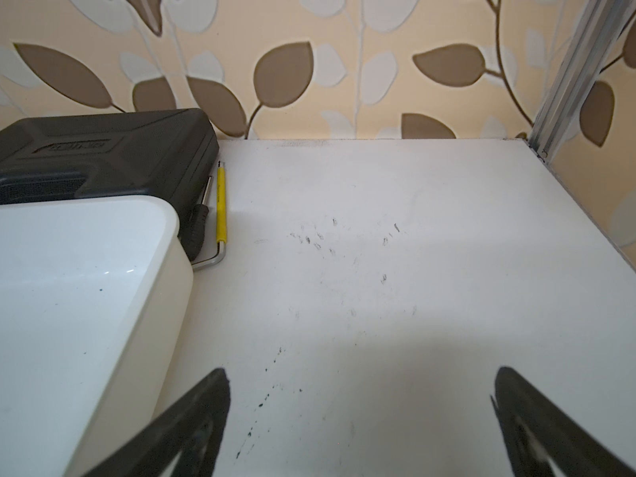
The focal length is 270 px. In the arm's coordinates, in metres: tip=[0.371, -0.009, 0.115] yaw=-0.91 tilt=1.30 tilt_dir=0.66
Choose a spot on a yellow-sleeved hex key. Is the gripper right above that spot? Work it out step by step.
Yellow-sleeved hex key: at (220, 201)
Going straight down, the gripper lands at: (359, 455)
Error right in the picture ~ -0.165 m
Error up in the picture ~ 0.221 m
Picture right, in the arm's axes = (cos(yaw), sin(yaw)) = (cos(-0.91), sin(-0.91)) = (0.614, -0.790)
Picture up, in the arm's axes = (-sin(yaw), cos(yaw)) = (0.790, 0.614)
Move = error right * picture right + error up * picture up = -0.165 * (0.614, -0.790) + 0.221 * (0.790, 0.614) = (0.073, 0.266) m
Goal = tip + move = (0.371, -0.009) + (0.073, 0.266) = (0.444, 0.257) m
Distance to move = sqrt(0.073**2 + 0.266**2) = 0.276 m
Lined up (within 0.02 m)? 0.276 >= 0.02, so no
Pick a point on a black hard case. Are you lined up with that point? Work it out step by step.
Black hard case: at (95, 152)
Going straight down, the gripper lands at: (359, 455)
Error right in the picture ~ -0.278 m
Error up in the picture ~ 0.222 m
Picture right, in the arm's axes = (cos(yaw), sin(yaw)) = (cos(-0.91), sin(-0.91)) = (0.614, -0.790)
Picture up, in the arm's axes = (-sin(yaw), cos(yaw)) = (0.790, 0.614)
Move = error right * picture right + error up * picture up = -0.278 * (0.614, -0.790) + 0.222 * (0.790, 0.614) = (0.005, 0.356) m
Goal = tip + move = (0.371, -0.009) + (0.005, 0.356) = (0.376, 0.347) m
Distance to move = sqrt(0.005**2 + 0.356**2) = 0.356 m
Lined up (within 0.02 m)? 0.356 >= 0.02, so no
